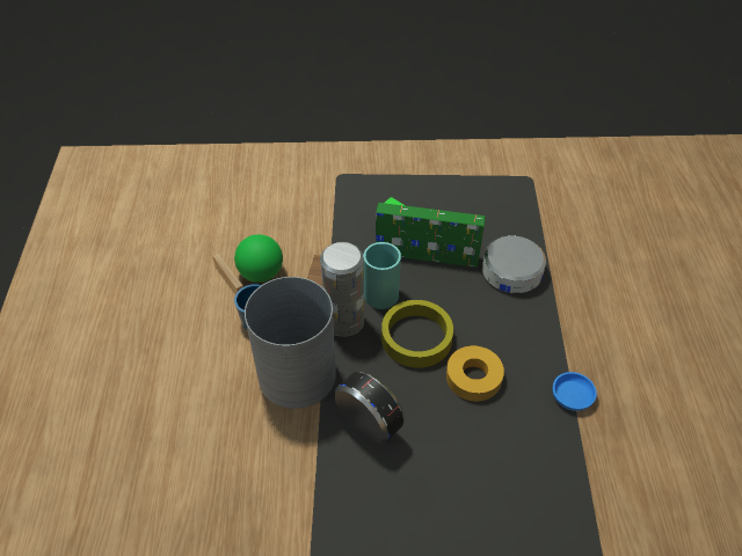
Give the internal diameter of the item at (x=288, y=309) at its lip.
9.8 cm

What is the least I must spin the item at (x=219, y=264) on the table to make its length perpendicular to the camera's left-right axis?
35 degrees

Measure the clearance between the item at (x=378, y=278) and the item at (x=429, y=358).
1.6 cm

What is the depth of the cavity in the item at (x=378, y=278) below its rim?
7.3 cm

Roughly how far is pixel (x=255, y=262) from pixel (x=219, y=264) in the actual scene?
7.3 cm

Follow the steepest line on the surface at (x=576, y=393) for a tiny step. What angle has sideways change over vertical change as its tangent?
90 degrees

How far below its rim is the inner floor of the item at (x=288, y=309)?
13.1 cm

